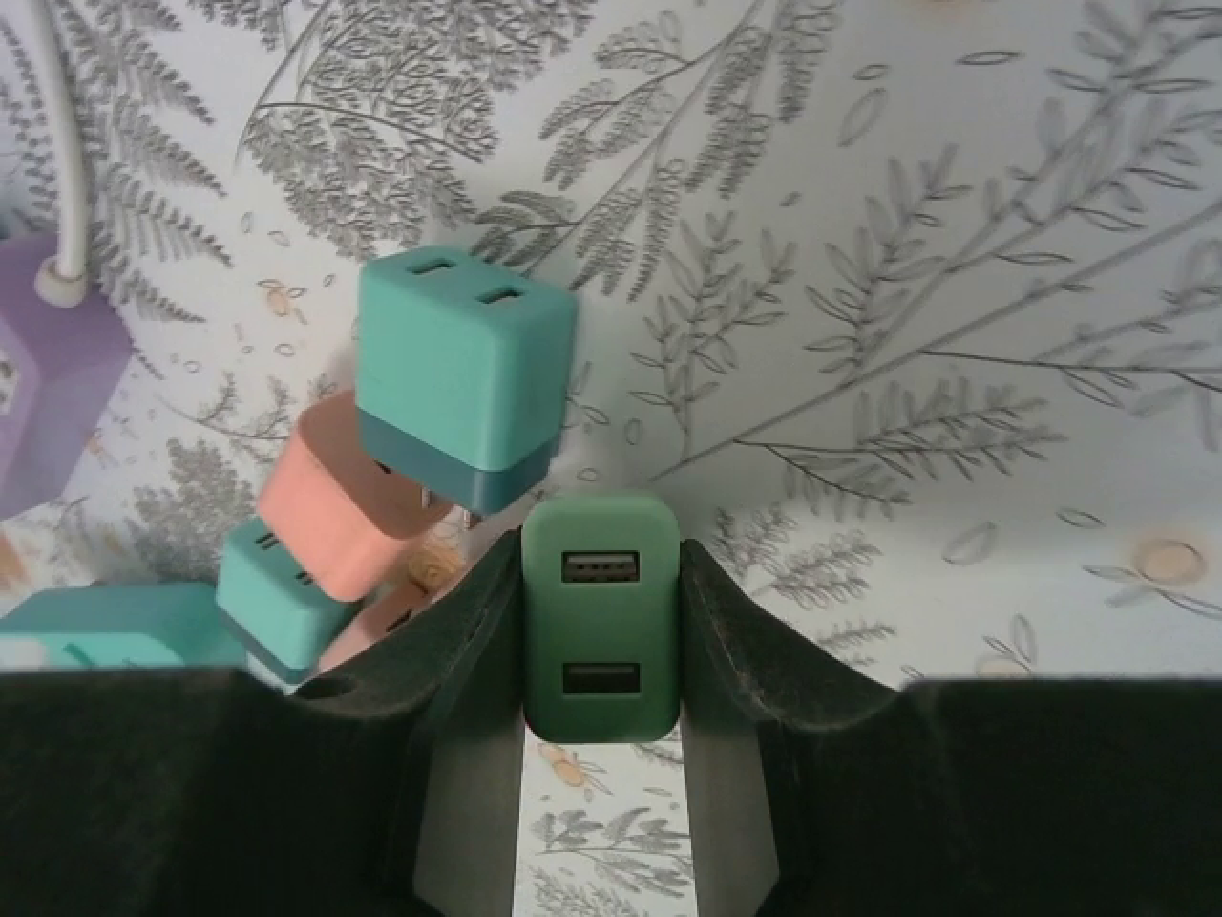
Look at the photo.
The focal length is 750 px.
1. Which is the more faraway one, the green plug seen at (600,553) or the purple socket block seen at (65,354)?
The purple socket block.
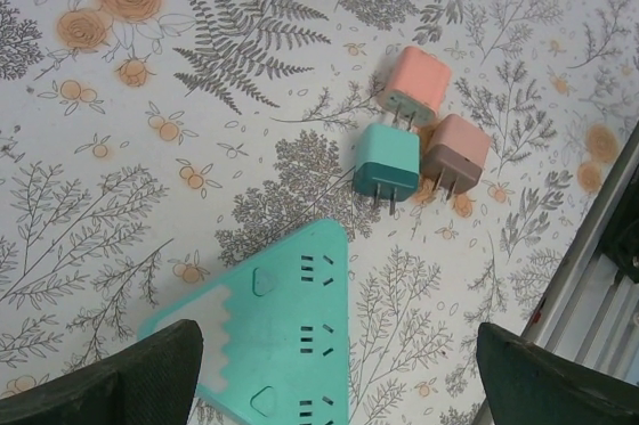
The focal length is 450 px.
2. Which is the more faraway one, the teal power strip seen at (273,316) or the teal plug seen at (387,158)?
The teal plug.
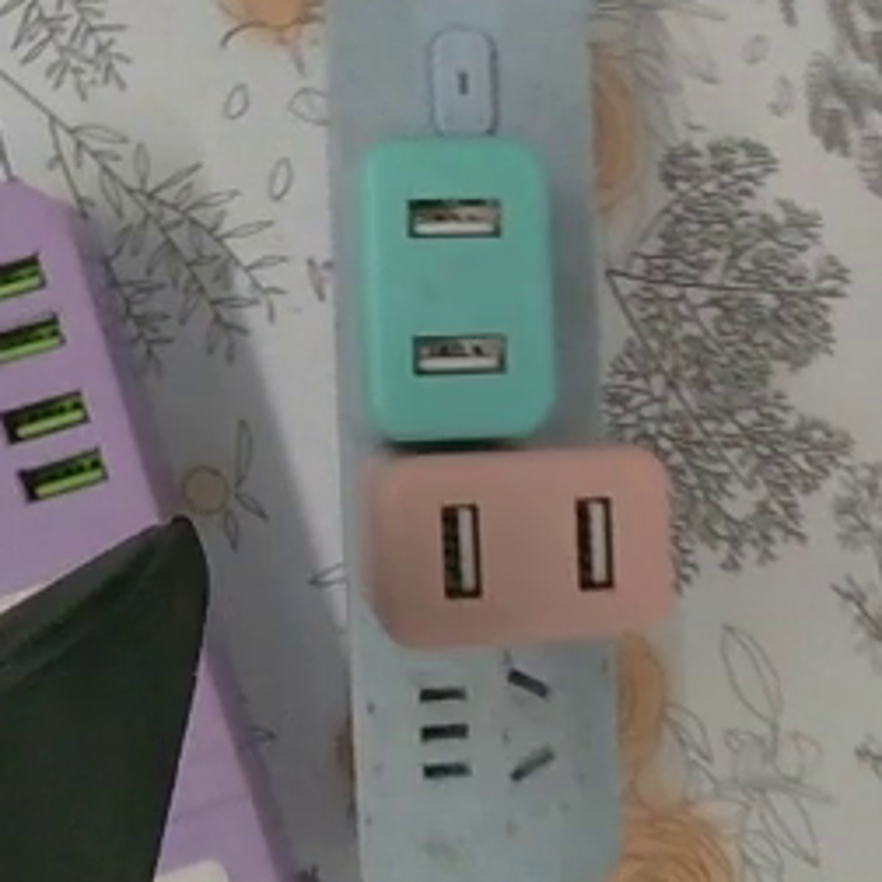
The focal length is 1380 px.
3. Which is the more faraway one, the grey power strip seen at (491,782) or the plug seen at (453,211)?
The grey power strip.
